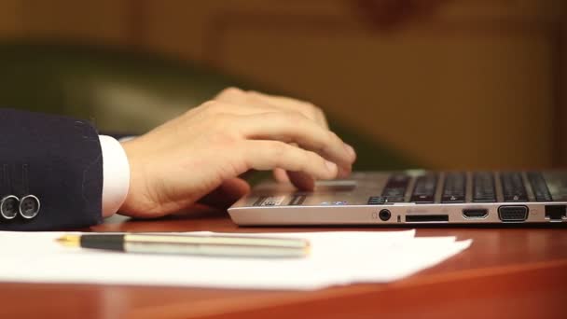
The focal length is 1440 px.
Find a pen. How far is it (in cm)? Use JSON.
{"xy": [191, 244], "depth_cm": 72.0}
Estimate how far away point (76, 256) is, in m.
0.74
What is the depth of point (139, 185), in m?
0.90
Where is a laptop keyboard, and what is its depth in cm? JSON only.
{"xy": [460, 188], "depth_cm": 91.3}
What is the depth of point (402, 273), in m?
0.69
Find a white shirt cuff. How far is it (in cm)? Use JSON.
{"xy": [114, 174], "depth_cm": 89.0}
